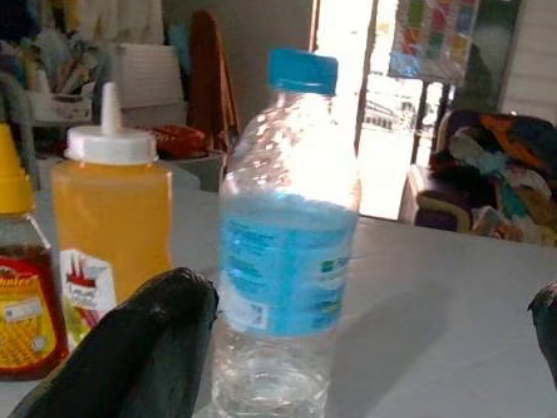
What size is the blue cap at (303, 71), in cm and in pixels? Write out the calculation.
Actual size ~ 3.0 cm
Endpoints: (270, 67), (337, 76)
Apparent size = sqrt((337 - 270)**2 + (76 - 67)**2) = 68 px
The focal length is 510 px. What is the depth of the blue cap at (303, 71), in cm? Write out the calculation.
Distance from the camera = focal length * actual size / apparent size = 510 * 3.0 / 68 = 22.5 cm
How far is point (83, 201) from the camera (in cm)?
22.3
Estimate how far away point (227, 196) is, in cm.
21.6
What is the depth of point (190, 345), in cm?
8.4
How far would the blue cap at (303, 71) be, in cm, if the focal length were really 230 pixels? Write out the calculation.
Distance from the camera = focal length * actual size / apparent size = 230 * 3.0 / 68 = 10.1 cm
